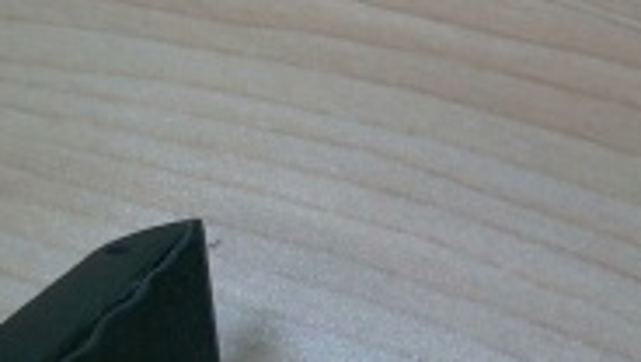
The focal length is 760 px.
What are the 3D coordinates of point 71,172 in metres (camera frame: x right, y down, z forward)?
(-0.039, -0.001, 0.135)

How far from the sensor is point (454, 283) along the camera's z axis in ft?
0.367

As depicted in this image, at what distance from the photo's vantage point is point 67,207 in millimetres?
131

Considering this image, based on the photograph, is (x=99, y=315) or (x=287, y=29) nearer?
(x=99, y=315)

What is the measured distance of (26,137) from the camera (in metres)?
0.140

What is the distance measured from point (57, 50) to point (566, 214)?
3.71 inches

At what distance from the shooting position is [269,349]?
113mm

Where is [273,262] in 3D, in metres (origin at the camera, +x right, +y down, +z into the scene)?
(-0.007, 0.013, 0.120)

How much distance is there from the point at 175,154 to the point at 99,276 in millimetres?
54

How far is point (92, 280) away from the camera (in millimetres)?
80

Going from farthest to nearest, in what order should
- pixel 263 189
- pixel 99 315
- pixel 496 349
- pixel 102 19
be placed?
pixel 102 19 > pixel 263 189 > pixel 496 349 > pixel 99 315

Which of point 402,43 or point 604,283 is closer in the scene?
point 604,283

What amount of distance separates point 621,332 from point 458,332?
2.4 centimetres

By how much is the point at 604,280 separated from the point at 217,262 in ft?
0.194

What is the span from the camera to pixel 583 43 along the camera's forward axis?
12.8cm

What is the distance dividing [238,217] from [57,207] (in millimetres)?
29

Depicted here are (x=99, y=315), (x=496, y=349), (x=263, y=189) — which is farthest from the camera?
(x=263, y=189)

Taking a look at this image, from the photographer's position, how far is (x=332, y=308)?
0.375 ft

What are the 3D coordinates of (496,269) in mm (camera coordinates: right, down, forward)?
(27, 13, 112)

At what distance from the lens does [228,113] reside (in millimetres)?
134

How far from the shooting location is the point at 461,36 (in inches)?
5.25

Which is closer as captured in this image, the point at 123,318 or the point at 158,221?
the point at 123,318

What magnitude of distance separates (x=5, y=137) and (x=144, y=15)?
0.032m
